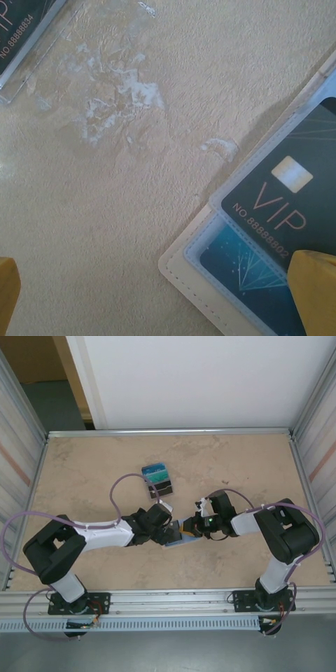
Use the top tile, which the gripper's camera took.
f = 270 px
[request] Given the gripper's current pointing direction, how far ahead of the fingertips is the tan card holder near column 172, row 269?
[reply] 0.012 m
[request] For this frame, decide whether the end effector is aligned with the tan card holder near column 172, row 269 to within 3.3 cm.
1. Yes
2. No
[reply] 1
